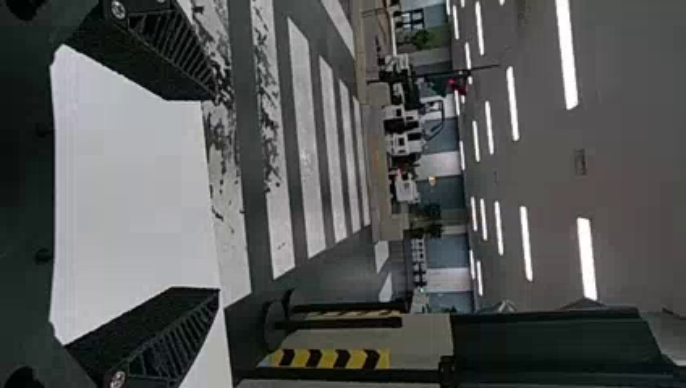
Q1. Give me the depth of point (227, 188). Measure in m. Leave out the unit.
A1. 2.02

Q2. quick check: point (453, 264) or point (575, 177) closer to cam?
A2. point (575, 177)

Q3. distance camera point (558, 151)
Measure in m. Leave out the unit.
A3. 4.22

